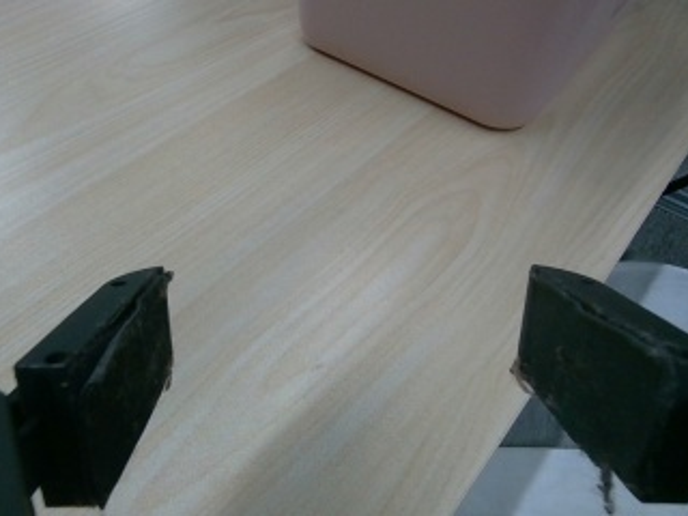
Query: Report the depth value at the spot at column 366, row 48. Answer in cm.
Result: 25.0 cm
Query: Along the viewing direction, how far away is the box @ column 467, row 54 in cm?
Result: 21.9 cm
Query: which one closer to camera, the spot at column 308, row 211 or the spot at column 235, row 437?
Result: the spot at column 235, row 437
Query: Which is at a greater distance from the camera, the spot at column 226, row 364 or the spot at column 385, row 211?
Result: the spot at column 385, row 211
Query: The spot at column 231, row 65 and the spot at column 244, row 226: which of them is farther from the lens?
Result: the spot at column 231, row 65
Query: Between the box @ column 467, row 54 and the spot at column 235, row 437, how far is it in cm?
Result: 19.1 cm
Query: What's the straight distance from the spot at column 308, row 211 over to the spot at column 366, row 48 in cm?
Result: 10.8 cm
